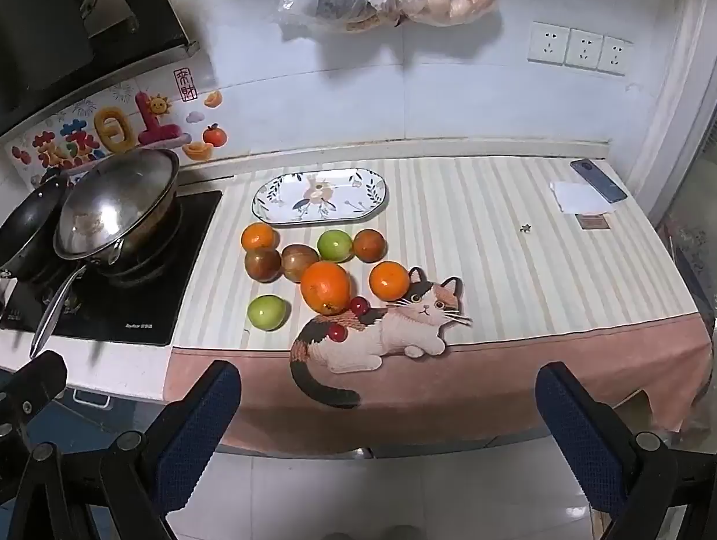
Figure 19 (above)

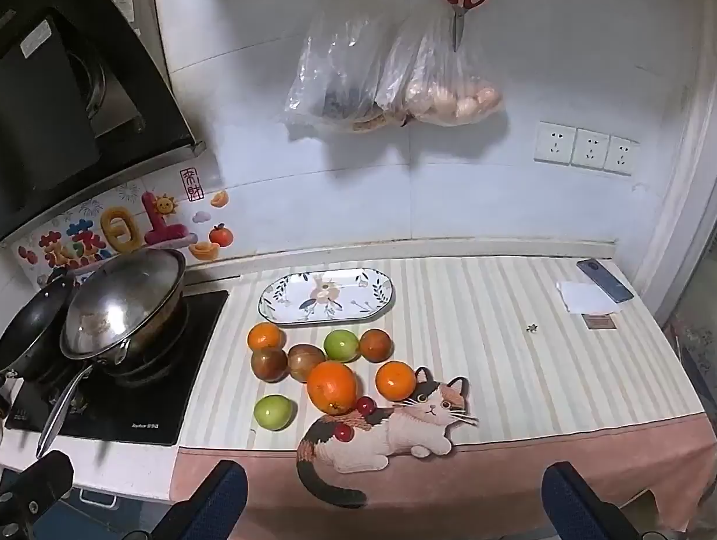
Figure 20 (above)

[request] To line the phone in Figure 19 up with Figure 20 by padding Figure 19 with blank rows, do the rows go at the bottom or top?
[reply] top
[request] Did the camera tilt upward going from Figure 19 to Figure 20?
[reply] yes
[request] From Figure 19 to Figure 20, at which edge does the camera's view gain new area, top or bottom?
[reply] top
